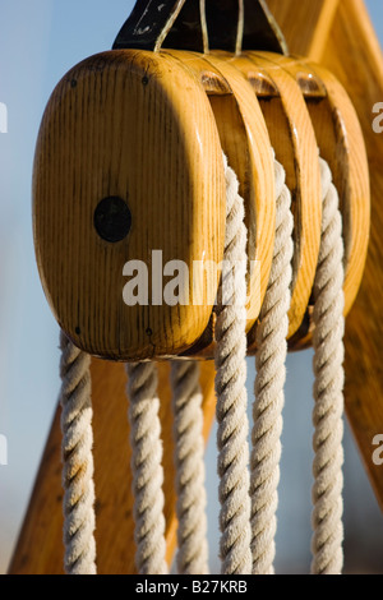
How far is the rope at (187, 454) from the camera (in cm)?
104.7
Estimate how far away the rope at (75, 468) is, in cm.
96.4
